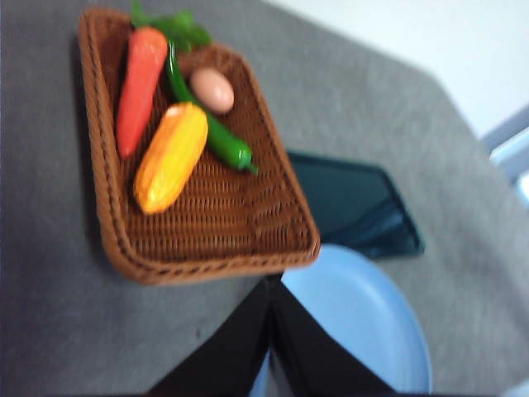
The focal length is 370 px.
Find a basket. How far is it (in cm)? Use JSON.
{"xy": [216, 248], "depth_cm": 36.3}
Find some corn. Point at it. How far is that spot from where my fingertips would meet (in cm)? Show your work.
Where the fingertips would meet: pixel (273, 289), depth ≈ 12.3 cm
Corn: pixel (171, 156), depth ≈ 33.1 cm
Ahead = object depth - fingertip depth = 33.1 - 12.3 = 20.8 cm
Right of the fingertips ≈ -8.8 cm
Down from the fingertips ≈ -6.7 cm
Distance = √(ahead² + right² + down²) = √(20.8² + (-8.8)² + (-6.7)²) = 23.6 cm
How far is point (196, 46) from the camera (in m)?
0.439
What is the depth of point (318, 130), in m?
0.605
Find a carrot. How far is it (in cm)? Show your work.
Location: (137, 87)
Opposite edges: (132, 153), (150, 28)
Size in pixels = √((150 - 132)² + (153 - 28)²) = 126 px
Actual size ≈ 13.1 cm
Distance = focal length × actual size / size in pixels = 370 × 13.1 / 126 = 38.5 cm
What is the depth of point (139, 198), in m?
0.311
